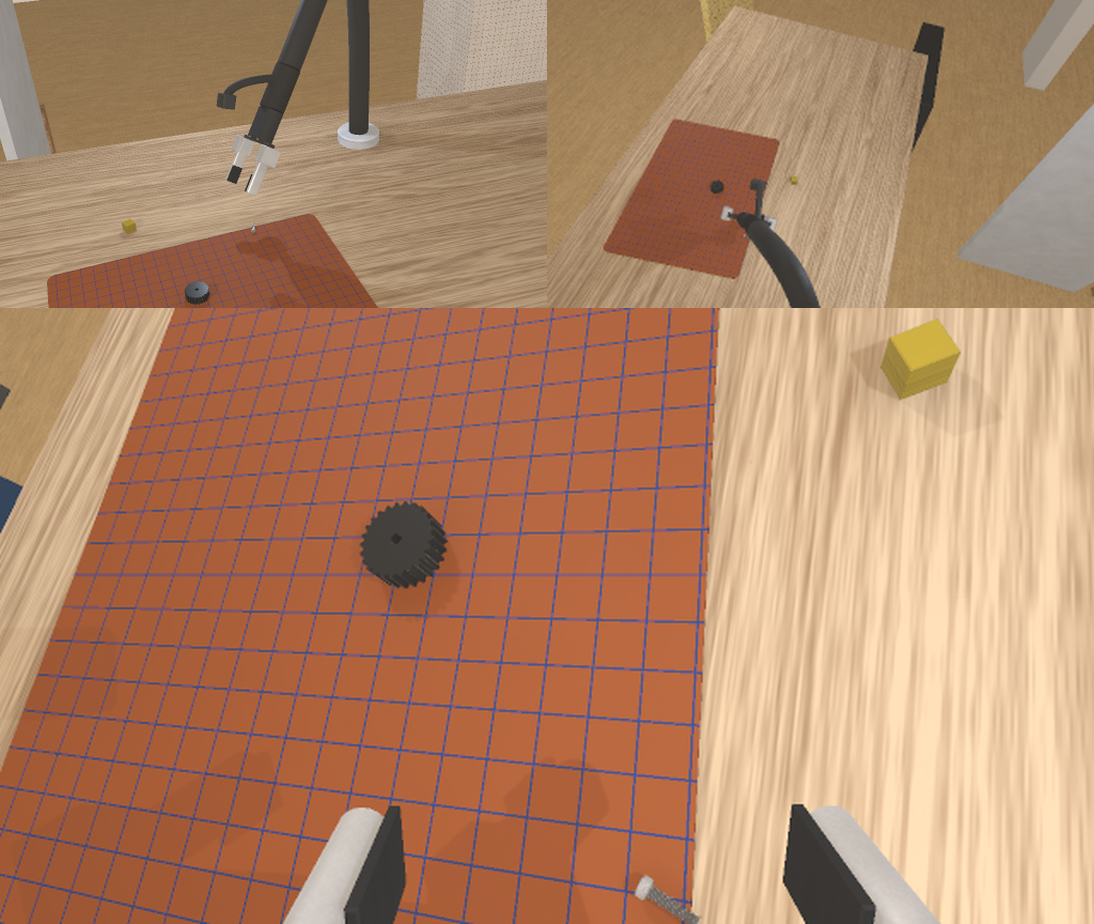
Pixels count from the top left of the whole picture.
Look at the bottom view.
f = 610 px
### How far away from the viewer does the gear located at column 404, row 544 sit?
27.3cm

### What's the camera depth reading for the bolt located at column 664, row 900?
20.3cm

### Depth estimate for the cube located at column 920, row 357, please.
22.7cm

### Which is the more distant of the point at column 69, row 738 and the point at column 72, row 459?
the point at column 72, row 459

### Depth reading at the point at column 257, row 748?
27.9cm

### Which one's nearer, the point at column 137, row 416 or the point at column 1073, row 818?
the point at column 1073, row 818

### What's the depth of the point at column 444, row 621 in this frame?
27.0cm

